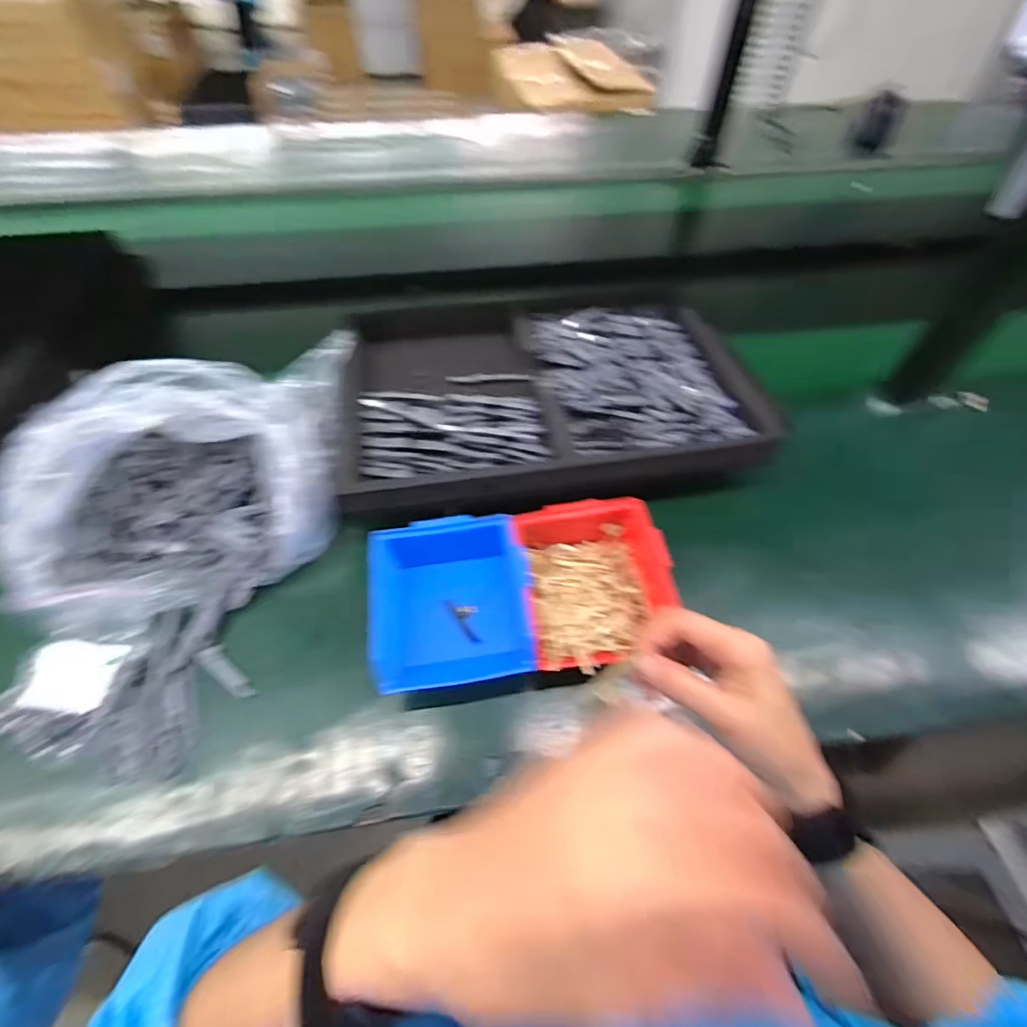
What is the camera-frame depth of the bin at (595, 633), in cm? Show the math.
Edges: (568, 503), (597, 670)
Physical span across the line of sight ≈ 15.4 cm
Span in the image = √((597 − 568)² + (670 − 503)²) = 169 px
Focal length ≈ 500 px
Depth = focal length × physical span / span in the image = 500 × 15.4 / 169 = 45.6 cm
